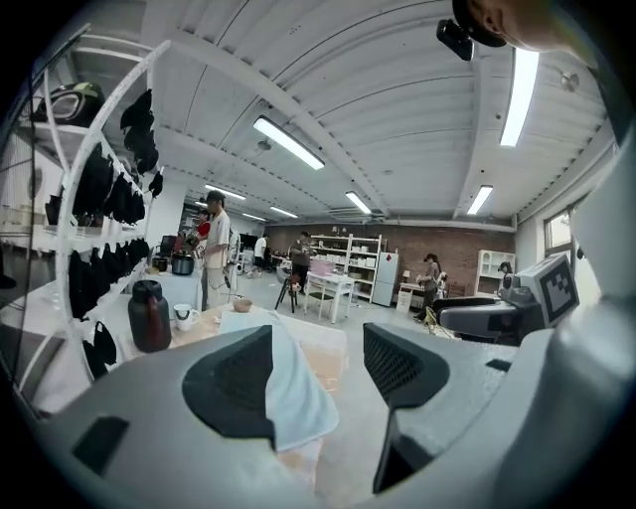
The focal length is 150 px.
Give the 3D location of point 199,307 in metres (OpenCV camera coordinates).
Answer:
(-1.407, 0.662, 1.407)

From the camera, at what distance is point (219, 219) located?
148.2 centimetres

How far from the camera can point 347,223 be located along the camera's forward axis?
533.3cm

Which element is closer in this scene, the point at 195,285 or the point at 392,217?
the point at 195,285

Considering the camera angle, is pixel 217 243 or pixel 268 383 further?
pixel 217 243

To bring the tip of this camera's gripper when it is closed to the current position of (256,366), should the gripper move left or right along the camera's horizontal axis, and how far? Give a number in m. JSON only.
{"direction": "left", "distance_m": 0.043}

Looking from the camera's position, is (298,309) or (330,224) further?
(330,224)

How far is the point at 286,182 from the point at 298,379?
161.69 inches

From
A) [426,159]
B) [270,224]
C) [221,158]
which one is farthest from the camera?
[270,224]

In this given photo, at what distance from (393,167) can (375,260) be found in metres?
2.62

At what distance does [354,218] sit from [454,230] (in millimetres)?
3171

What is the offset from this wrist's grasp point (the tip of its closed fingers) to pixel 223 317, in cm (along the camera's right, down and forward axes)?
(-49.2, 28.0, 52.7)

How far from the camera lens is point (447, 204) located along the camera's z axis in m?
3.07

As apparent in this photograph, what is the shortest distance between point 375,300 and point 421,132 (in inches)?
158.20

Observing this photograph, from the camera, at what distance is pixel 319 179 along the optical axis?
339.5cm

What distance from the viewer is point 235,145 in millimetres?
2300

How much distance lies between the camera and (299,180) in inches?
142.09

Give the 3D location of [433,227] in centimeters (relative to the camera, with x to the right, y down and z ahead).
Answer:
(338.1, -71.1, 380.9)

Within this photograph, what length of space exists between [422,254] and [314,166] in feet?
12.56

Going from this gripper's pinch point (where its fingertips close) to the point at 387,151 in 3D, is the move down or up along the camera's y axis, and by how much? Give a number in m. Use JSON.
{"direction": "up", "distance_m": 1.658}

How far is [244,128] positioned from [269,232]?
4751 millimetres

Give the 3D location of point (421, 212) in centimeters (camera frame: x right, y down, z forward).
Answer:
(311.4, -118.9, 400.1)

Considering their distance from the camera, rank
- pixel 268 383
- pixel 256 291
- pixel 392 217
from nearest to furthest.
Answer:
pixel 268 383
pixel 256 291
pixel 392 217

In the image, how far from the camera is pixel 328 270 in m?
2.78

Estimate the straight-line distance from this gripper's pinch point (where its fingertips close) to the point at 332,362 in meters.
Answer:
0.51

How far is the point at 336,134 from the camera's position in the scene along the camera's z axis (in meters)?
1.92

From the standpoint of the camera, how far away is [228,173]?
134.05 inches
